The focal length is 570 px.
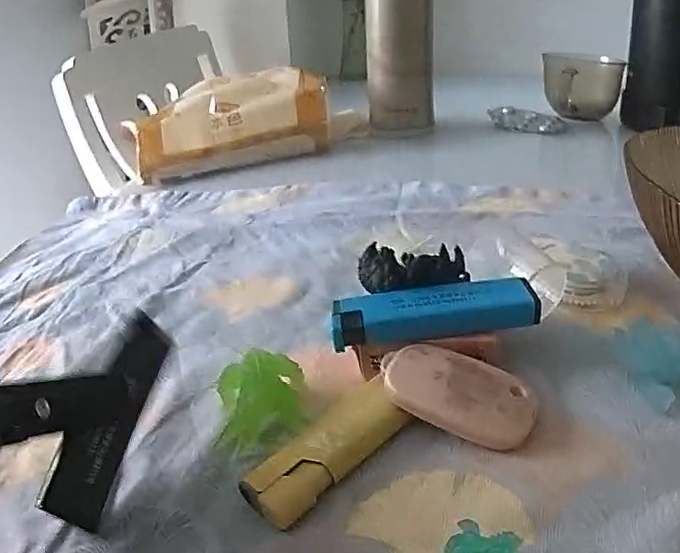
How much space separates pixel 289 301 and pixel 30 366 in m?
0.154

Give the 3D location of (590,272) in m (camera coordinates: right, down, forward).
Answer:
(0.121, -0.006, 0.259)

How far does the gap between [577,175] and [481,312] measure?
11.37 inches

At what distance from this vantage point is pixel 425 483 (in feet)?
0.572

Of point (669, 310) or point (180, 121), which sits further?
point (180, 121)

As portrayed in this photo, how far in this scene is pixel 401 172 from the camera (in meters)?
0.468

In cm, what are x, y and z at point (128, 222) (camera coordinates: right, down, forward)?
(-18.0, -5.4, 45.9)

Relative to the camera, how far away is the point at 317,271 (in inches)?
12.68

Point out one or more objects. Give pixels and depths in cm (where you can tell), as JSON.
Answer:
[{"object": "glass cup", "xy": [583, 84]}, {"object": "pink oval case", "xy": [463, 394], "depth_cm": 18.9}, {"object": "beige flask", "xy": [399, 48], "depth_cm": 55.0}, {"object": "clear disc", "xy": [574, 273]}, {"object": "tissue pack", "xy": [234, 126], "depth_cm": 53.7}, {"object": "blue box", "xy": [436, 314], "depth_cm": 21.0}]

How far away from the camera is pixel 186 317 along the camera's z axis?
0.982ft

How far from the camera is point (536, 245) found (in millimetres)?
288

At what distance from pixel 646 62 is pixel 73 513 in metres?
0.660

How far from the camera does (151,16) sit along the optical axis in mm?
955

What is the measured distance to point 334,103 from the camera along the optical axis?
831 millimetres

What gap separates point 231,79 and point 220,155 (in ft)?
0.314

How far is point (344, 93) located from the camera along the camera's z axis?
912 millimetres

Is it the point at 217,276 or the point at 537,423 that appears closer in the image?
the point at 537,423

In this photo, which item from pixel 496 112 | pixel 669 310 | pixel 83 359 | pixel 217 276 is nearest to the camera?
pixel 669 310
